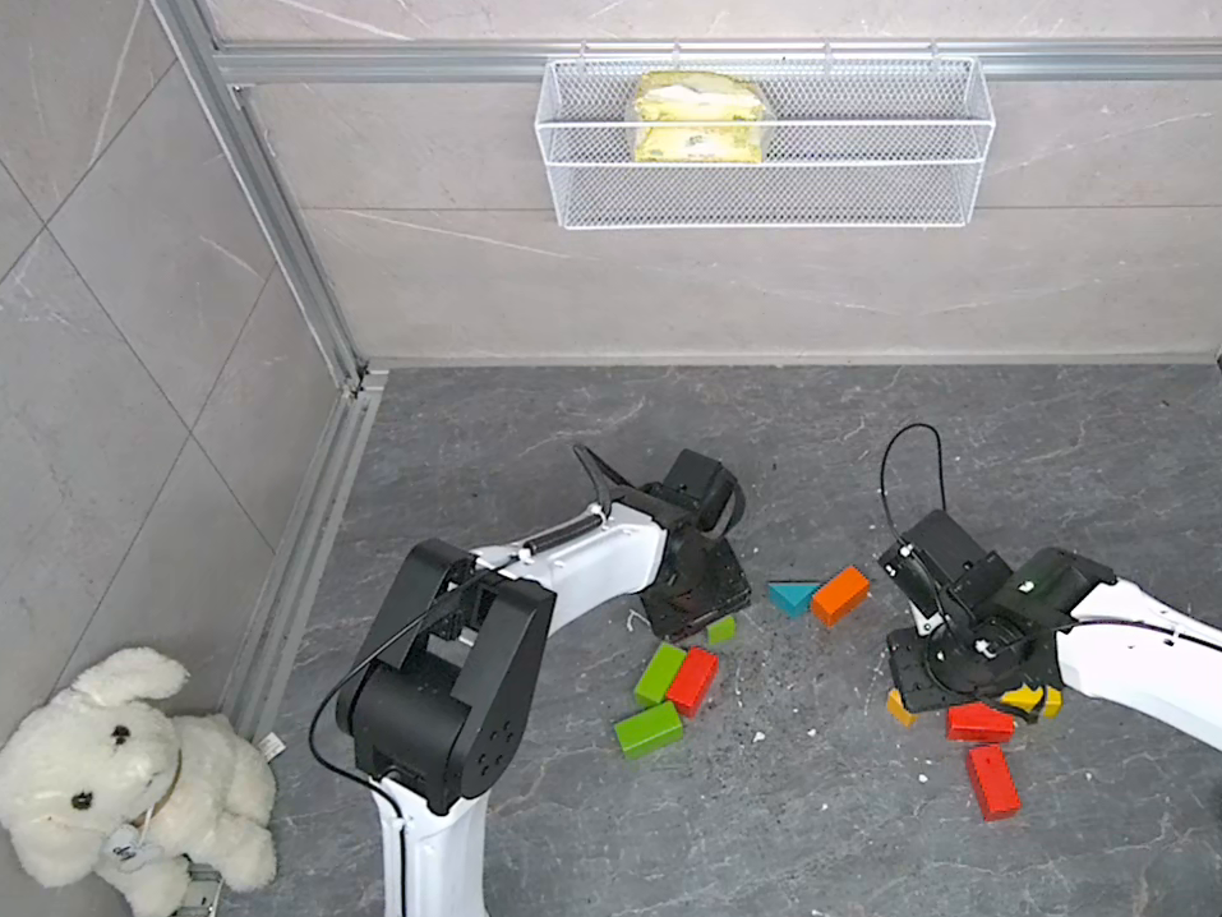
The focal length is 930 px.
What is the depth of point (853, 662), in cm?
96.4
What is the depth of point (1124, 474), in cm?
112.2
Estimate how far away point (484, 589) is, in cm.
56.4
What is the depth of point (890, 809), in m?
0.872
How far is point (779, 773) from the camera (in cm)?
88.8
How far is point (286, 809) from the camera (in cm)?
86.9
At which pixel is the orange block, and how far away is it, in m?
(843, 594), 0.981 m
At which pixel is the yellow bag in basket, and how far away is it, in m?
(683, 118), 0.892 m
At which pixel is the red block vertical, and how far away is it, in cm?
(995, 788), 86.3 cm
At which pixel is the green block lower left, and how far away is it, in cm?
(639, 735), 88.8 cm
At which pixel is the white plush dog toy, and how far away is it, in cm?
(102, 780), 71.0 cm
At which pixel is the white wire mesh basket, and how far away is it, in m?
(854, 141), 0.916 m
